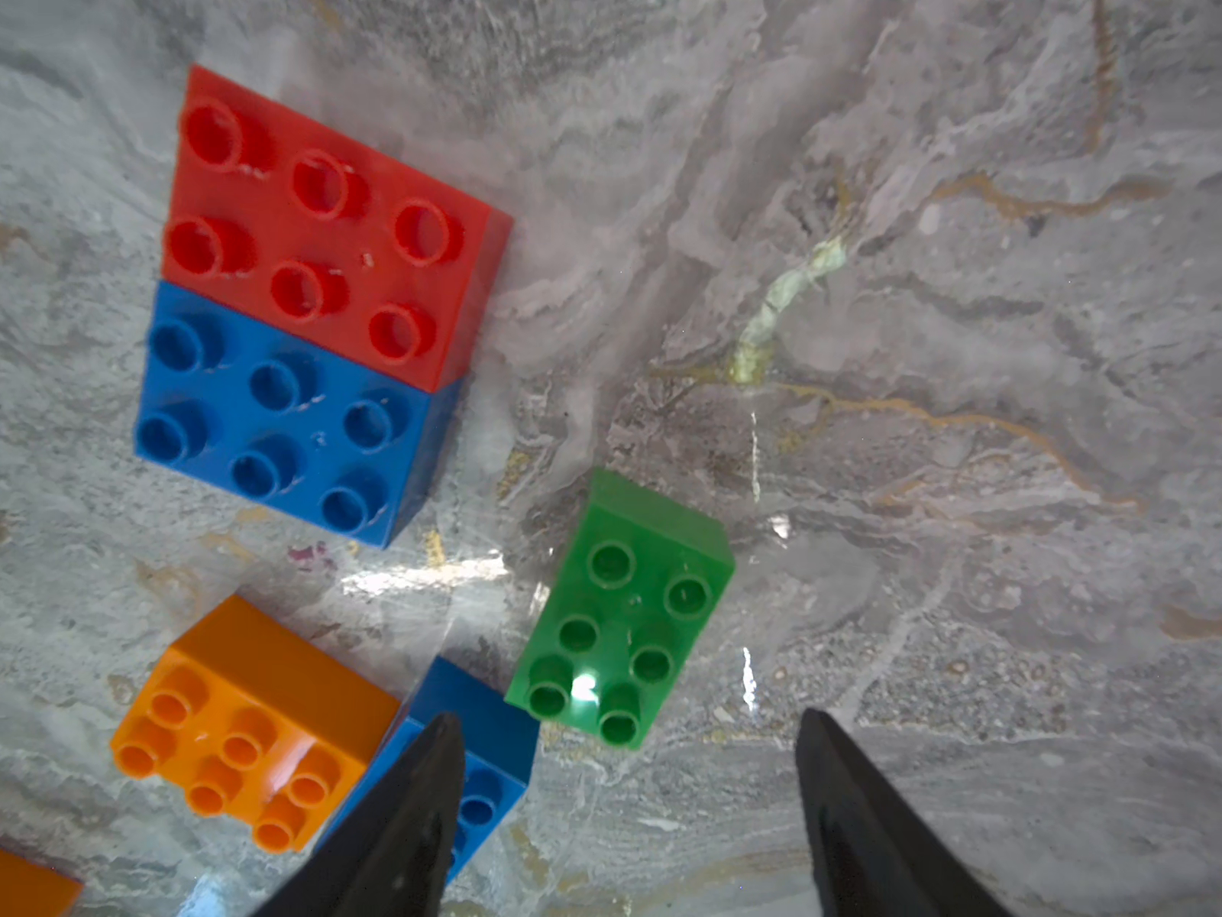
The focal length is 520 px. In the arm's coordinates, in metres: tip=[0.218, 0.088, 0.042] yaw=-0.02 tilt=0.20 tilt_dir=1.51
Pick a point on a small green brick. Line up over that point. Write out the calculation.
Small green brick: pixel (648, 568)
Where the gripper would land: (628, 699)
Gap right in the image ≈ 0.003 m
Gap up in the image ≈ 0.027 m
Image right, in the arm's axes = (cos(yaw), sin(yaw)) = (cos(-0.02), sin(-0.02)) = (1.000, -0.020)
Image up, in the arm's axes = (-sin(yaw), cos(yaw)) = (0.020, 1.000)
Move = gap right · image right + gap up · image up = 0.003 · (1.000, -0.020) + 0.027 · (0.020, 1.000) = (0.004, 0.027) m
New position = tip + move = (0.218, 0.088) + (0.004, 0.027) = (0.222, 0.115) m
Length of the move = √(0.004² + 0.027²) = 0.027 m
Lined up before moving (within 0.02 m)? 0.027 ≥ 0.02, so no
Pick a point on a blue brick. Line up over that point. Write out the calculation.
Blue brick: pixel (270, 418)
Where the gripper would land: (628, 699)
Gap right in the image ≈ -0.066 m
Gap up in the image ≈ 0.054 m
Image right, in the arm's axes = (cos(yaw), sin(yaw)) = (cos(-0.02), sin(-0.02)) = (1.000, -0.020)
Image up, in the arm's axes = (-sin(yaw), cos(yaw)) = (0.020, 1.000)
Move = gap right · image right + gap up · image up = -0.066 · (1.000, -0.020) + 0.054 · (0.020, 1.000) = (-0.065, 0.055) m
New position = tip + move = (0.218, 0.088) + (-0.065, 0.055) = (0.153, 0.143) m
Length of the move = √((-0.065)² + 0.055²) = 0.085 m
Lined up before moving (within 0.02 m)? 0.085 ≥ 0.02, so no
